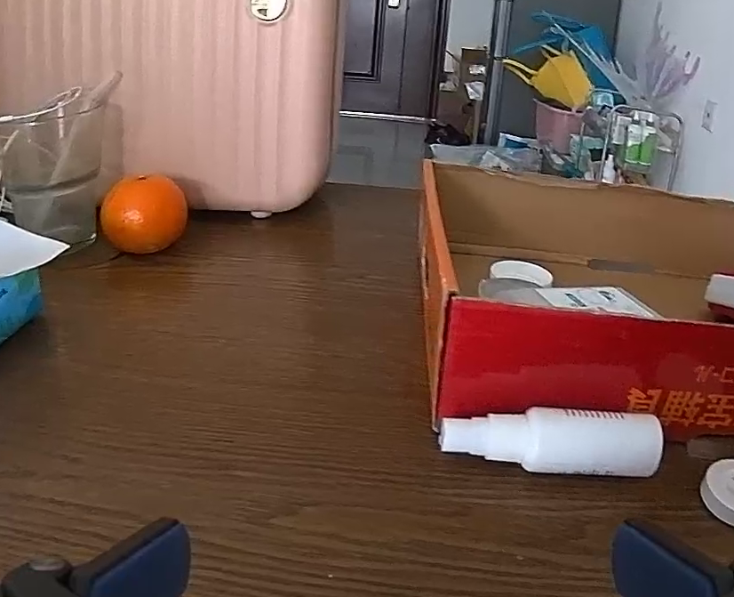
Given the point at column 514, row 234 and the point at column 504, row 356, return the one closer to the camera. The point at column 504, row 356
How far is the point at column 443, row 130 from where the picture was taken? 417.3 centimetres
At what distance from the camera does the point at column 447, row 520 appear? 25.3 centimetres
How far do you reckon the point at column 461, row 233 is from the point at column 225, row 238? 18.0 centimetres
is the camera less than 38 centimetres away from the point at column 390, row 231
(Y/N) N
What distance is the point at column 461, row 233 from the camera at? 49.5 centimetres
